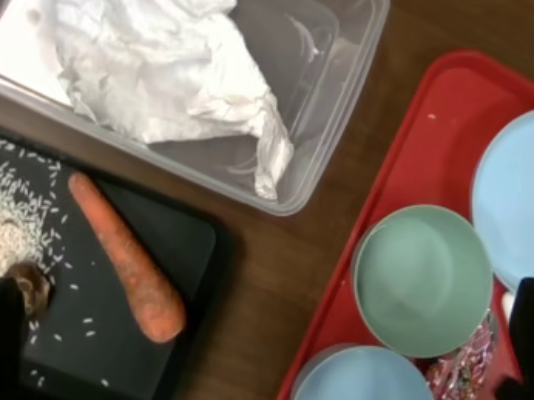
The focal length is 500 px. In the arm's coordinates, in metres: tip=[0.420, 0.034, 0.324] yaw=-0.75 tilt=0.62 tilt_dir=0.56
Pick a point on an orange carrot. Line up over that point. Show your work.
Orange carrot: pixel (153, 300)
Spot straight below the gripper: (199, 220)
Gap right in the image ≈ -0.034 m
Gap up in the image ≈ -0.059 m
Image right, in the arm's axes = (cos(yaw), sin(yaw)) = (cos(-0.75), sin(-0.75)) = (0.732, -0.682)
Image up, in the arm's axes = (-sin(yaw), cos(yaw)) = (0.682, 0.732)
Move = gap right * image right + gap up * image up = -0.034 * (0.732, -0.682) + (-0.059) * (0.682, 0.732) = (-0.065, -0.020) m
Goal = tip + move = (0.420, 0.034) + (-0.065, -0.020) = (0.355, 0.014) m
Length of the move = sqrt((-0.065)^2 + (-0.020)^2) = 0.068 m
Already lined up (within 0.02 m)? 0.068 >= 0.02, so no
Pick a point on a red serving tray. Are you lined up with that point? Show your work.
Red serving tray: pixel (476, 94)
Spot straight below the gripper: (199, 220)
Gap right in the image ≈ 0.257 m
Gap up in the image ≈ 0.117 m
Image right, in the arm's axes = (cos(yaw), sin(yaw)) = (cos(-0.75), sin(-0.75)) = (0.732, -0.682)
Image up, in the arm's axes = (-sin(yaw), cos(yaw)) = (0.682, 0.732)
Move = gap right * image right + gap up * image up = 0.257 * (0.732, -0.682) + 0.117 * (0.682, 0.732) = (0.268, -0.090) m
Goal = tip + move = (0.420, 0.034) + (0.268, -0.090) = (0.688, -0.056) m
Length of the move = sqrt(0.268^2 + (-0.090)^2) = 0.283 m
Lined up (within 0.02 m)? 0.283 >= 0.02, so no
